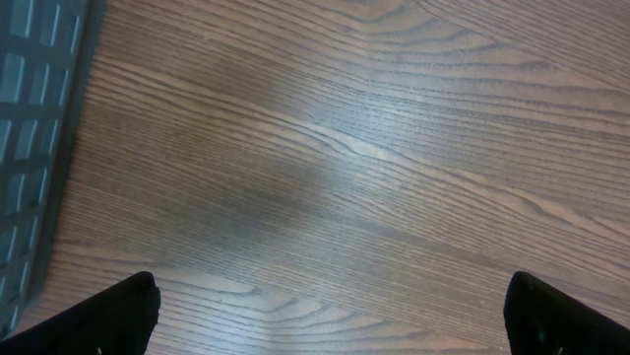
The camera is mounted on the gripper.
how much do we translate the arm in the plane normal to the approach direction to target the grey slatted bin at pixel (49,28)
Options: right by 16 cm; down by 7 cm | left by 16 cm; up by 7 cm | left by 16 cm; down by 7 cm | right by 16 cm; up by 7 cm
left by 16 cm; up by 7 cm

In gripper-forward terms, how far away is the grey slatted bin from the tips?
Options: 14 cm | 8 cm | 39 cm | 23 cm
14 cm

